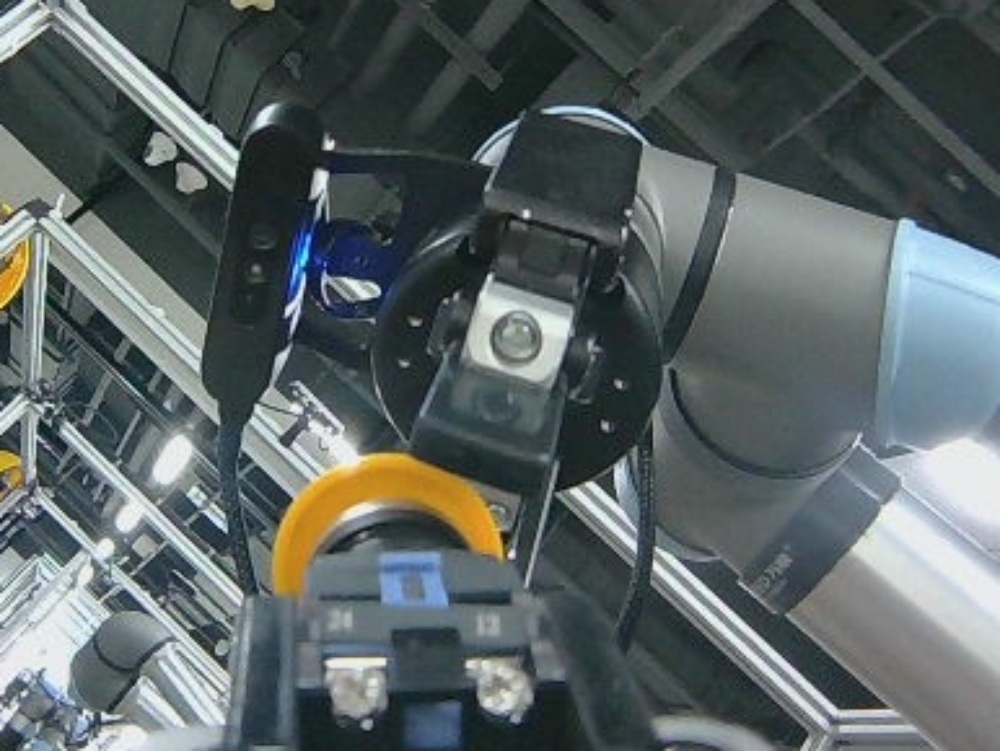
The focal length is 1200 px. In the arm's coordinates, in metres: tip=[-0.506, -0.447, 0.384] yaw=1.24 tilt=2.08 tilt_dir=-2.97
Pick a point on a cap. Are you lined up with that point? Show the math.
Cap: at (389, 519)
Where the gripper would land if lowered vertically: (415, 667)
Gap right in the picture ≈ -0.019 m
Gap up in the picture ≈ 0.019 m
Picture right, in the arm's axes = (cos(yaw), sin(yaw)) = (cos(1.24), sin(1.24)) = (0.325, 0.946)
Picture up, in the arm's axes = (-sin(yaw), cos(yaw)) = (-0.946, 0.325)
Move = gap right × picture right + gap up × picture up = -0.019 × (0.325, 0.946) + 0.019 × (-0.946, 0.325) = (-0.024, -0.012) m
Target = tip + move = (-0.506, -0.447) + (-0.024, -0.012) = (-0.530, -0.459) m
Distance to move = √((-0.024)² + (-0.012)²) = 0.027 m
Lined up (within 0.02 m)? 0.027 ≥ 0.02, so no
